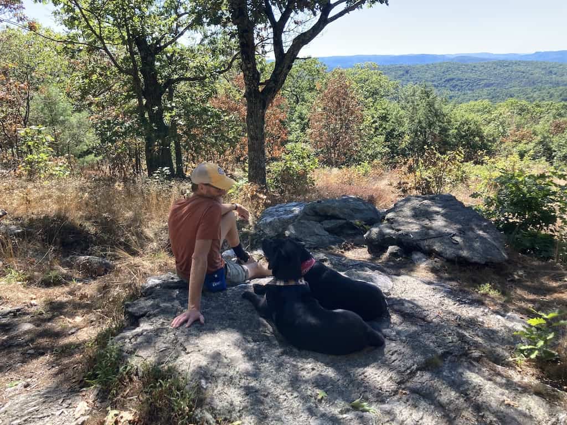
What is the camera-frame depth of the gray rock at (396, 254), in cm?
526.6
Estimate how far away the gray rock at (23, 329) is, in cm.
334.8
